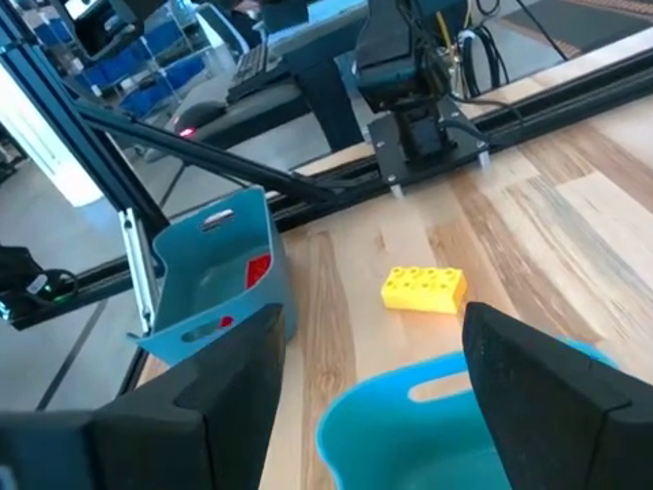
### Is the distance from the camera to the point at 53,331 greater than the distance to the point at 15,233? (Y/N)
N

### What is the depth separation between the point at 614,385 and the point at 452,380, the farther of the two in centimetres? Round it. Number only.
18

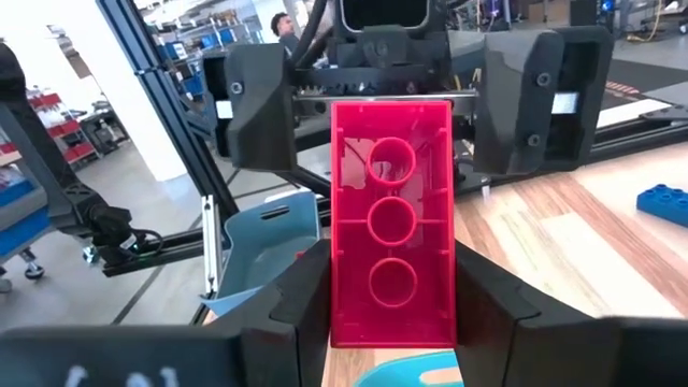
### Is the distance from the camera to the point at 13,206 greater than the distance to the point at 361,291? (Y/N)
Y

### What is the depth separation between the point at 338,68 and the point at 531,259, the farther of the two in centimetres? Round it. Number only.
22

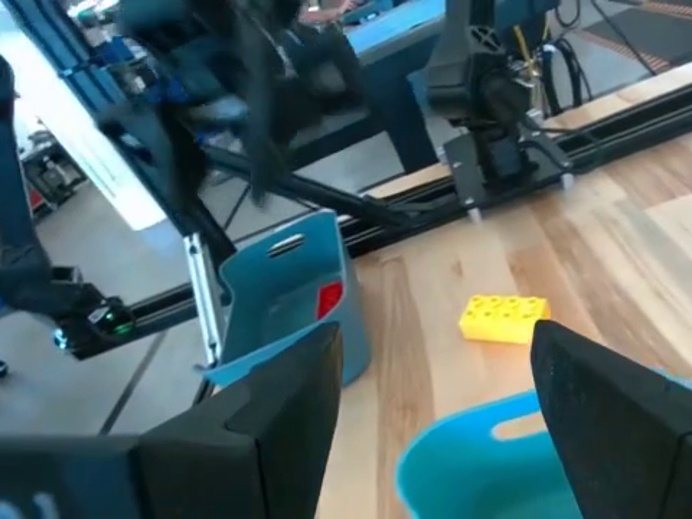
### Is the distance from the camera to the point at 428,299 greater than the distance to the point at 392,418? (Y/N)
Y

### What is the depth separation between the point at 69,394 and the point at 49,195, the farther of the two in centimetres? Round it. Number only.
263

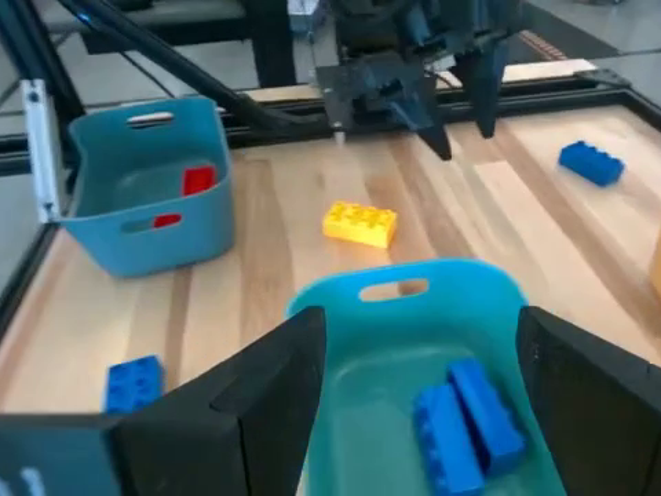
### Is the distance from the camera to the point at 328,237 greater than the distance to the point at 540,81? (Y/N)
N

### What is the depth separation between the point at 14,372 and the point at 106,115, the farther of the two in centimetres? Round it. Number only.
15

